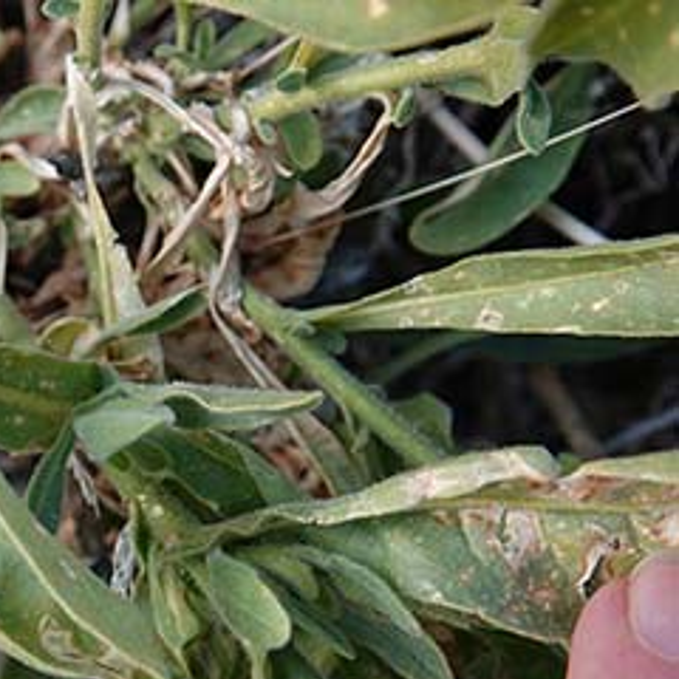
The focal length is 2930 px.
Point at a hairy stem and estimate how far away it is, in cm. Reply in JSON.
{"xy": [340, 380], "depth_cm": 30.7}
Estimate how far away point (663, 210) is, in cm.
38.5
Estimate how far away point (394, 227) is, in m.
0.370
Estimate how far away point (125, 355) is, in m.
0.319
